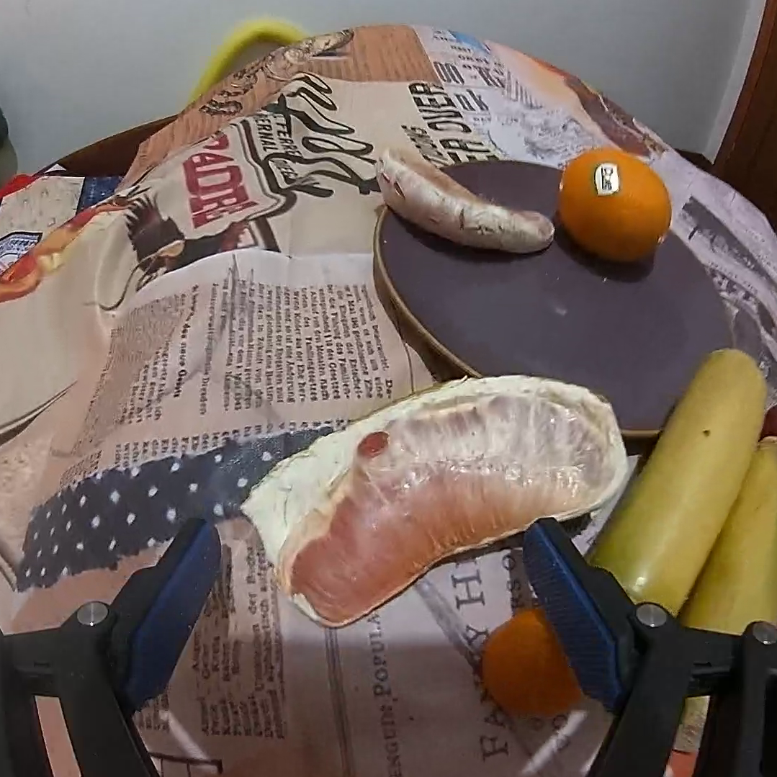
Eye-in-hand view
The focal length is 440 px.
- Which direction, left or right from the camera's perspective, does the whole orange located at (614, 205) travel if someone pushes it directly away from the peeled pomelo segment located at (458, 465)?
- right
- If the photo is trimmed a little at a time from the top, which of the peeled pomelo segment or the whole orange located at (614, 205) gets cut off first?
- the whole orange
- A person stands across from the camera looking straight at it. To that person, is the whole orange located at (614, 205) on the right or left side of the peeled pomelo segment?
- left
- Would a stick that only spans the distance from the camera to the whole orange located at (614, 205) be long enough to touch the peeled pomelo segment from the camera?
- yes
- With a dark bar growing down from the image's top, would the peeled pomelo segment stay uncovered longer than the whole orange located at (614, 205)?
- yes
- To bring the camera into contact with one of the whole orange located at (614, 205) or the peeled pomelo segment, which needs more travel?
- the whole orange
